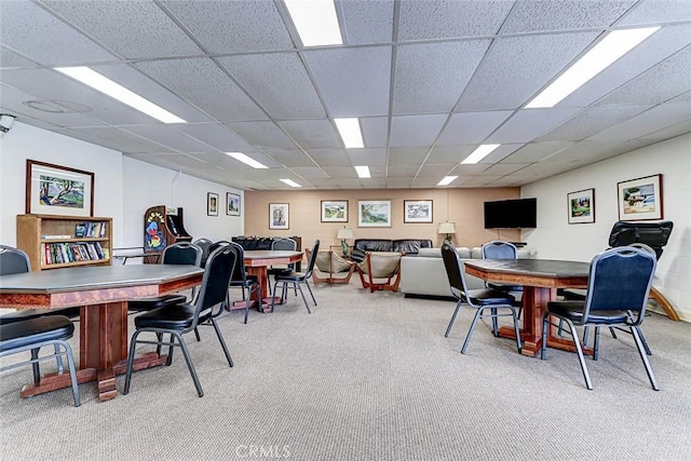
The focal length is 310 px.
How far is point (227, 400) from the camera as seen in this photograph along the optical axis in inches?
77.4

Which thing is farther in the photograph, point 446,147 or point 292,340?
point 446,147

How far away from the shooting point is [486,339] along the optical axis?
10.1ft

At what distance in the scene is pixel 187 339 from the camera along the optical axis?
3088 mm

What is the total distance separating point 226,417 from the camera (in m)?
1.78

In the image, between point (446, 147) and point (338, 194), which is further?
point (338, 194)

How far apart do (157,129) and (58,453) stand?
3450mm

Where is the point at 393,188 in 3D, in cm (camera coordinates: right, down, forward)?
(138, -121, 884)

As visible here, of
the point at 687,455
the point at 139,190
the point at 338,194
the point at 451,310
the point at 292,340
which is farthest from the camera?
the point at 338,194

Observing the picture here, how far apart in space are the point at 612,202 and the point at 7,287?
7248 mm

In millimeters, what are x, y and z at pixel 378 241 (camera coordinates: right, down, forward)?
(945, 310, 8828)

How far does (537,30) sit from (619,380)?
2494mm

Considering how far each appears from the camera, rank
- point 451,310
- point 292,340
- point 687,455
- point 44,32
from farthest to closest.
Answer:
point 451,310 → point 292,340 → point 44,32 → point 687,455

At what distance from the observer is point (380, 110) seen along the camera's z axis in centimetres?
322

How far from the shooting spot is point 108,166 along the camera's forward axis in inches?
187

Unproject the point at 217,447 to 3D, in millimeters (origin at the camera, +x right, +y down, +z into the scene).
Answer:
(-636, 1079, 1529)

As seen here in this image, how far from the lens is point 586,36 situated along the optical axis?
2.02 metres

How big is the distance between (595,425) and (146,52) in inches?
146

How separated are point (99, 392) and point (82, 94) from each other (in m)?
2.63

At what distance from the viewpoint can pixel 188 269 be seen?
2.48 m

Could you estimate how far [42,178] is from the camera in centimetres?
383

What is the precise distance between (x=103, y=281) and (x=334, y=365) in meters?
1.71

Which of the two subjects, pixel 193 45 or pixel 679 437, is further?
pixel 193 45
